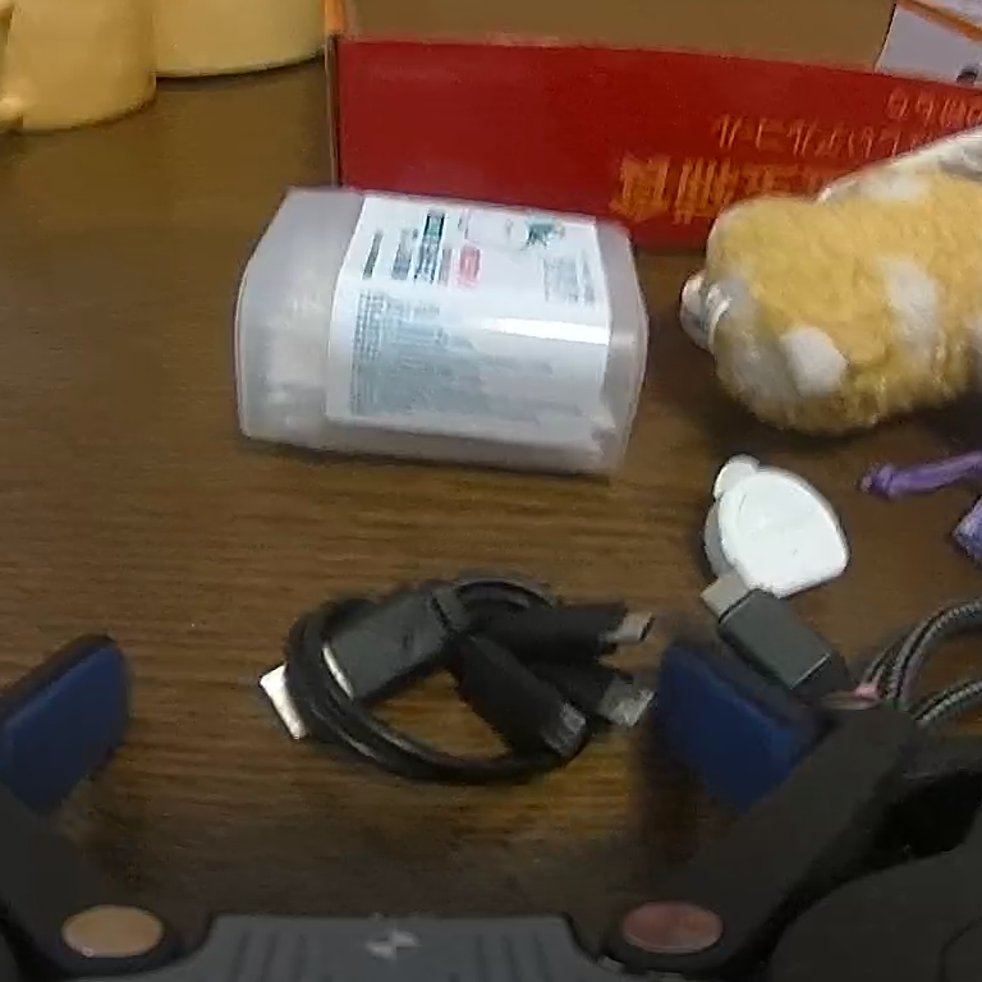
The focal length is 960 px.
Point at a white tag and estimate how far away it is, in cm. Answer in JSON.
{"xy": [468, 317], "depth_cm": 18.4}
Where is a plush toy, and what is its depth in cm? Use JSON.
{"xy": [902, 294], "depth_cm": 18.5}
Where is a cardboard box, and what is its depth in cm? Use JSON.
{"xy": [646, 92], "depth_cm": 26.8}
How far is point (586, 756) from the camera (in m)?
0.147
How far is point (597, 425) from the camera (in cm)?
19.0
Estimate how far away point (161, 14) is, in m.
0.460
